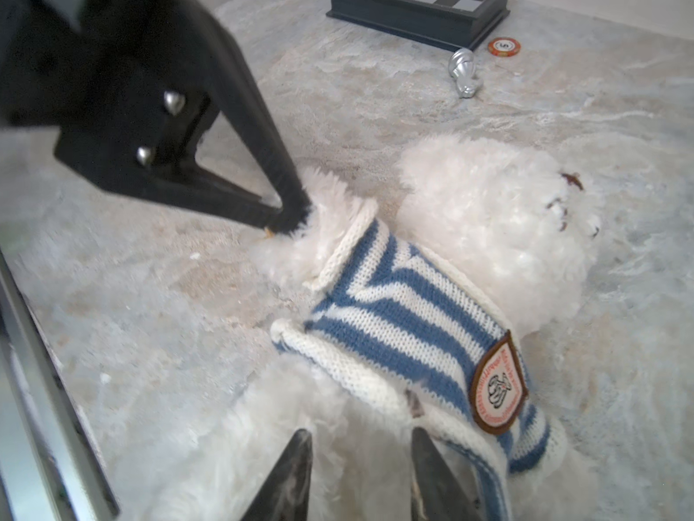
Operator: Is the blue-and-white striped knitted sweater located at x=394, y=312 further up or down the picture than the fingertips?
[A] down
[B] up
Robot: B
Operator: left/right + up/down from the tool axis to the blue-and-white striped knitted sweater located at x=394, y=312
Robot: Right 0.7 in; up 0.8 in
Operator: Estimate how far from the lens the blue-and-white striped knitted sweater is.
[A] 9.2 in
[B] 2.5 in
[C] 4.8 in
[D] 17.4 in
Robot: C
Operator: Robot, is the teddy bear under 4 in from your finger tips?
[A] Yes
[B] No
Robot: A
